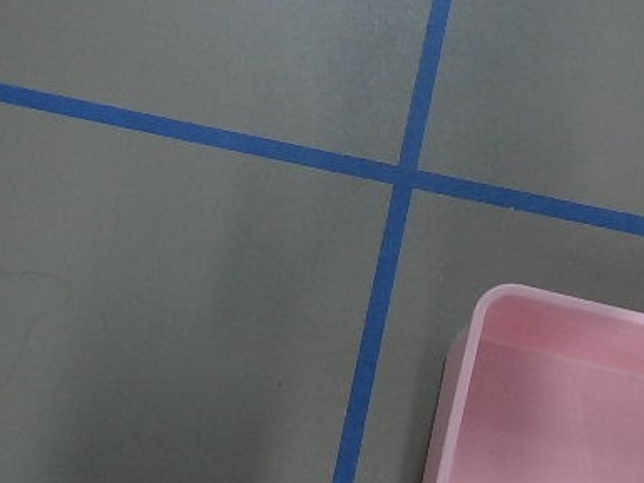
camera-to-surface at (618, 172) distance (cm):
40.6
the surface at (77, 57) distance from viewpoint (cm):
41.5
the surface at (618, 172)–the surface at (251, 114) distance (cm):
19.5
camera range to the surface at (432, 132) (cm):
40.9
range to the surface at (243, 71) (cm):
41.5
